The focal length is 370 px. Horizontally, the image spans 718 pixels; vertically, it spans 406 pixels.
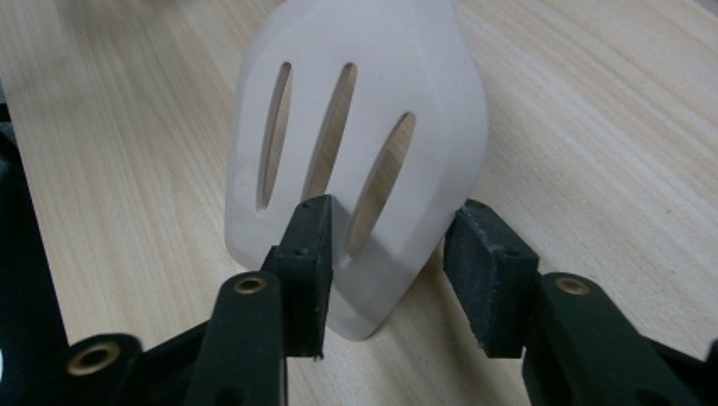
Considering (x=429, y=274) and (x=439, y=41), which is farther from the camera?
(x=429, y=274)

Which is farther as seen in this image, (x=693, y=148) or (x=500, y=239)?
(x=693, y=148)

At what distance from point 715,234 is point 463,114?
0.082 meters

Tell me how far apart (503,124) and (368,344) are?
0.287 feet

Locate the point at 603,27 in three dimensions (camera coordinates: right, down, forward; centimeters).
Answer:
(8.8, -6.3, 13.1)

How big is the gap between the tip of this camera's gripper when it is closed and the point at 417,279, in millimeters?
22

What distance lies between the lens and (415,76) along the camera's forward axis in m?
0.096

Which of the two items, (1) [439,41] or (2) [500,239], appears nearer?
(2) [500,239]

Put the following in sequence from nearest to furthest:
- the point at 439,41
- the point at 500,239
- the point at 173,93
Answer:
1. the point at 500,239
2. the point at 439,41
3. the point at 173,93

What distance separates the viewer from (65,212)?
161 mm

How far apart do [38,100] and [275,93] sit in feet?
0.508

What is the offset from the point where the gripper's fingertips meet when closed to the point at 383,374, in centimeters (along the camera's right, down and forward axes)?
(-0.1, 4.6, 0.0)

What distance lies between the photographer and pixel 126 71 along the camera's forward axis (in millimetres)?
179

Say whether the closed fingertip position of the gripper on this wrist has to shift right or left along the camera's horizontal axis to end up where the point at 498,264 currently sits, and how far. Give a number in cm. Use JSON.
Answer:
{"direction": "right", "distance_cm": 1.7}

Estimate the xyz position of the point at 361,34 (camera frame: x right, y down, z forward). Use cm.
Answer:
(0.1, -4.6, 10.0)

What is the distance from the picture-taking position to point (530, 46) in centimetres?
13.5

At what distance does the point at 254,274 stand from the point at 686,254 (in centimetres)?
11.9

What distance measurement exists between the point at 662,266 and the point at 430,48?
9.1cm

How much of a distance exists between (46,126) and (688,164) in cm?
26.5

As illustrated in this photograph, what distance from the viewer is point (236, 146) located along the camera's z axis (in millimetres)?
112

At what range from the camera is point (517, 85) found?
0.132m

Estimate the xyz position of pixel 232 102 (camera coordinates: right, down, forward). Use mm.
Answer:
(-54, -43, 159)

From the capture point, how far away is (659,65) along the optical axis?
12.2 centimetres

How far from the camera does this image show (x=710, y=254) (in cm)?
10.4

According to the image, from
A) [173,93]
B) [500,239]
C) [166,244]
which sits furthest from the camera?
[173,93]

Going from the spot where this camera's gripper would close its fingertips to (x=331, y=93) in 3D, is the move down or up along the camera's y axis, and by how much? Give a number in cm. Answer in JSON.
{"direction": "up", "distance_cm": 3.5}

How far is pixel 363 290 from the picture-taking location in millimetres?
110
